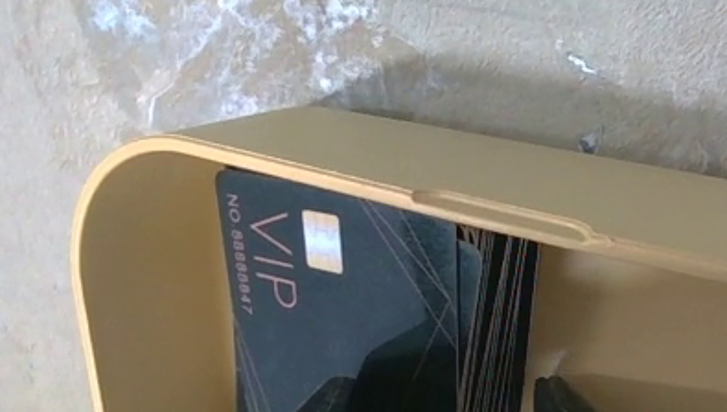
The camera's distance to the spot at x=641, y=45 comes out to 5.0in.
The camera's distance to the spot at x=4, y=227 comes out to 10.5in.
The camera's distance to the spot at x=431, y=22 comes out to 5.9in.
